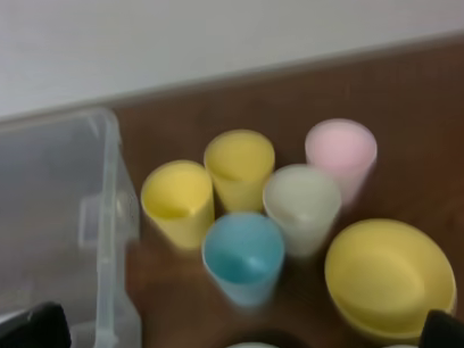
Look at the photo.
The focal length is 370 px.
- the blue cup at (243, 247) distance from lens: 377 mm.
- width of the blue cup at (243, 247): 72 mm.
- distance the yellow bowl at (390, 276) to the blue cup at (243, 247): 162 mm.
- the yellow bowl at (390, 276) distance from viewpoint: 395 mm.
